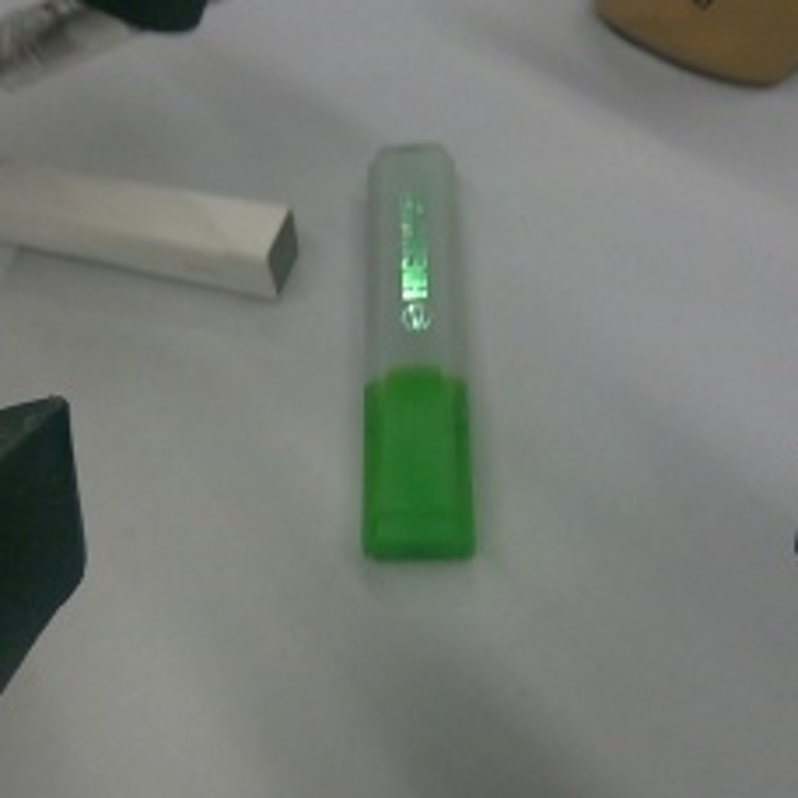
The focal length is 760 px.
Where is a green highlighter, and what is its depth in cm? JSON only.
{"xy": [418, 474], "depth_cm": 16.3}
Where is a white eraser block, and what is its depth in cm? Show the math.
Position in the image: (204, 239)
Opposite edges: (131, 268), (145, 185)
Size in pixels = sqrt((145 - 131)^2 + (268 - 185)^2) = 84 px
Real size ≈ 2.3 cm
Depth = focal length * real size / size in pixels = 760 * 2.3 / 84 = 20.8 cm
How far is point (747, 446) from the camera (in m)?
0.17
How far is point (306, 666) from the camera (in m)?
0.16
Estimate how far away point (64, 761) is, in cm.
15.1
